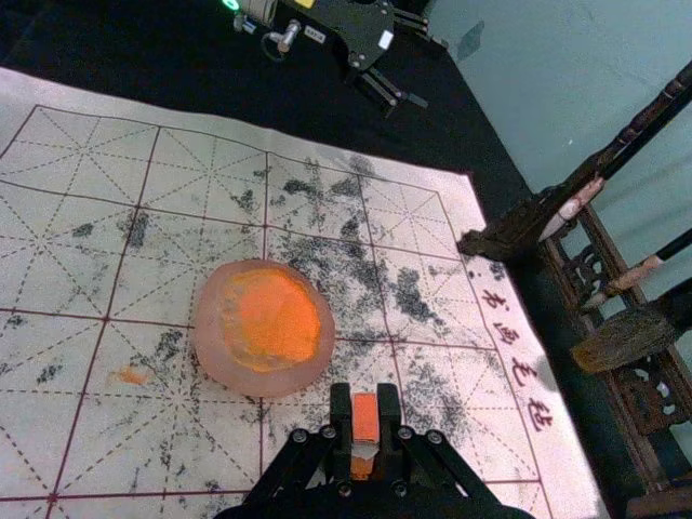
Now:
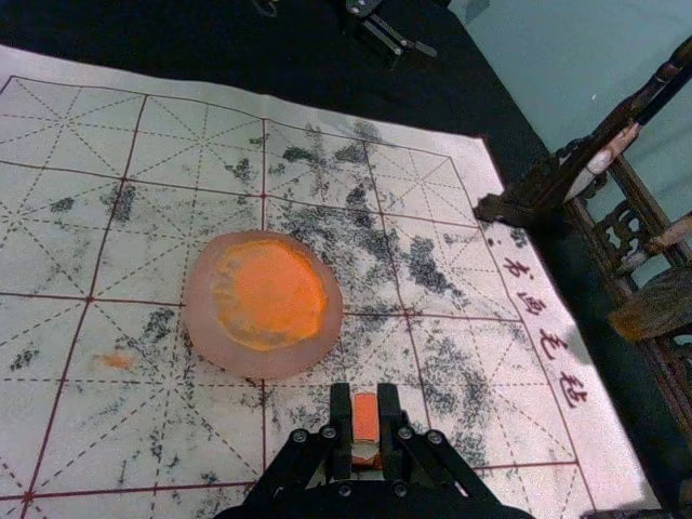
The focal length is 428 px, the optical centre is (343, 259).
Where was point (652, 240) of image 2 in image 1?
[610, 283]
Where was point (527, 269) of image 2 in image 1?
[503, 301]
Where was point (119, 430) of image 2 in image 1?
[133, 440]
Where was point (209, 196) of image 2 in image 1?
[215, 225]
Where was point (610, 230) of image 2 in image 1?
[577, 271]
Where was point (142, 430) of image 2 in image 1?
[153, 441]
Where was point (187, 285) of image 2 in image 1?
[195, 309]
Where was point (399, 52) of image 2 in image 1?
[394, 103]
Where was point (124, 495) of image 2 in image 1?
[137, 499]
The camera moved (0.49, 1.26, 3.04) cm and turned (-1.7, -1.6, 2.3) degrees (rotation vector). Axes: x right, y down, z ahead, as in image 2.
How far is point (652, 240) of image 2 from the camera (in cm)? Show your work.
In image 1: (610, 283)
Lens distortion: small
Corrected for the turn = (610, 283) rotated by (1.7, 1.6, -2.3) degrees = (627, 259)
Parallax in x = 627 - 652 = -25 px
Pixels from centre = 627 - 343 = 284 px
Depth = (focal length * move right - pixels from centre * move ahead) / parallax = (428 * 0.49 - 284 * 3.04) / (-25) = (209.72 - 863.36) / (-25) = -653.64 / (-25) = 26.1 cm
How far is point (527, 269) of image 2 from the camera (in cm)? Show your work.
In image 1: (503, 301)
Lens distortion: small
Corrected for the turn = (503, 301) rotated by (1.7, 1.6, -2.3) degrees = (518, 282)
Parallax in y = 282 - 269 = 13 px
Pixels from centre = 282 - 259 = 23 px
Depth = (focal length * move down - pixels from centre * move ahead) / parallax = (428 * 1.26 - 23 * 3.04) / 13 = (539.28 - 69.92) / 13 = 469.36 / 13 = 36.1 cm
